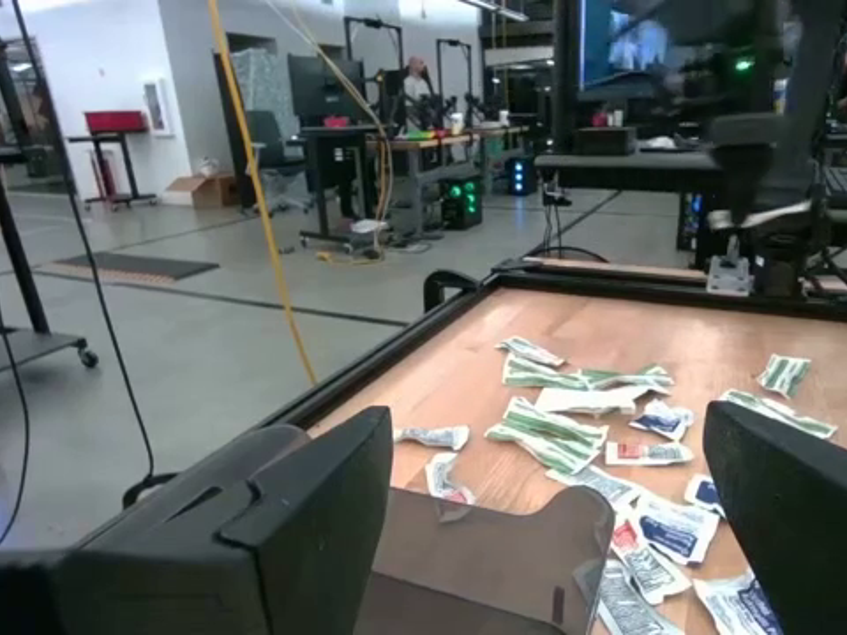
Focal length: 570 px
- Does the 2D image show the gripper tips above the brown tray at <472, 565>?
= yes
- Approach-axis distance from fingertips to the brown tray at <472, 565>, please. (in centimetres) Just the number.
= 15.3
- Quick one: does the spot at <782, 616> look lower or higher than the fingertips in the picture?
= lower
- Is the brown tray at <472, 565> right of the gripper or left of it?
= left
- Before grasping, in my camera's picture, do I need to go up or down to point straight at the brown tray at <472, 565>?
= down
